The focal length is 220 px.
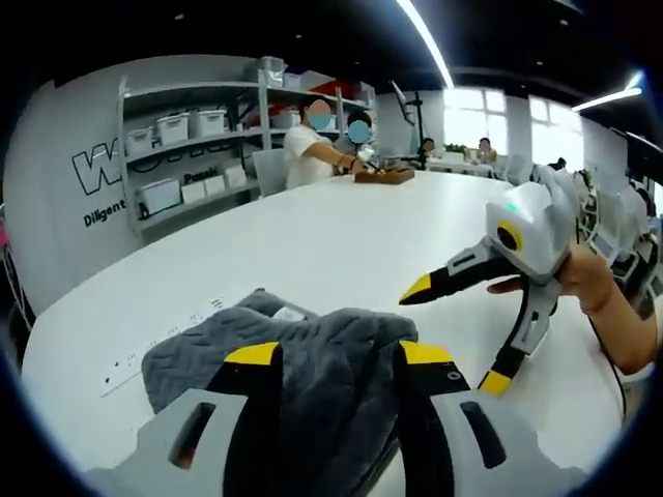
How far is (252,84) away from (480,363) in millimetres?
2656

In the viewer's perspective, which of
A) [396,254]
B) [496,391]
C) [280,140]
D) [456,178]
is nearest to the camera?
[496,391]

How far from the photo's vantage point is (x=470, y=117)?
4.034 metres

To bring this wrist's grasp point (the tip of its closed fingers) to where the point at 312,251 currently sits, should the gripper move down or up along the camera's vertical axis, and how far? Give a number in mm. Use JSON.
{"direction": "up", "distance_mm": 45}

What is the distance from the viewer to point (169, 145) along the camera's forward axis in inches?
49.61

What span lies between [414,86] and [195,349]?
6.423 meters

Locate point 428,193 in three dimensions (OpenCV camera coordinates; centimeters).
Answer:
(37.6, -22.4, 82.2)

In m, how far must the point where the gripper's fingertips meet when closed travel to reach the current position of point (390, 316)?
0.053

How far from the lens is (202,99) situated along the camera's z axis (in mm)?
1716

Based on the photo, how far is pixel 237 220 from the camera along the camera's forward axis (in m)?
0.706

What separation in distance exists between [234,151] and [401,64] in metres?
3.848

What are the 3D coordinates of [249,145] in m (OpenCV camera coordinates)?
(-1.149, -1.358, 2.529)

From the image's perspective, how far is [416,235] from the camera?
0.457m

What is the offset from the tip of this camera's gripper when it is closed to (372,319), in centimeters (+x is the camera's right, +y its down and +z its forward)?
(2.9, 0.1, 2.7)

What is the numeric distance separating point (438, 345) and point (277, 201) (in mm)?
836

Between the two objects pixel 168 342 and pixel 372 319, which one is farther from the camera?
pixel 168 342

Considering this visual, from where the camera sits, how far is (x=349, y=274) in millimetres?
343

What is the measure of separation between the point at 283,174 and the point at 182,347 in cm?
156.4

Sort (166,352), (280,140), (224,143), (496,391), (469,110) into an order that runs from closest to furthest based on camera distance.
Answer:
1. (496,391)
2. (166,352)
3. (224,143)
4. (280,140)
5. (469,110)

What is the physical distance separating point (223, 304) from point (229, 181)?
7.284ft

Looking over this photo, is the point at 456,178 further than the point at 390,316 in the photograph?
Yes

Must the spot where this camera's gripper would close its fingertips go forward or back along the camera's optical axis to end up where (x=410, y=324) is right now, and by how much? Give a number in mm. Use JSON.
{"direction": "forward", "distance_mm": 22}

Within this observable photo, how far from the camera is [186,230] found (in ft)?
2.238

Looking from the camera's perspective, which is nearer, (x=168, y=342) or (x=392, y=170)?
(x=168, y=342)

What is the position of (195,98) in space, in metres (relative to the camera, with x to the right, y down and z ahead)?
(-1.511, -1.603, 1.587)

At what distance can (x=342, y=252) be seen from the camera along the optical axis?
415 mm

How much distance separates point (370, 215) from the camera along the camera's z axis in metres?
0.599
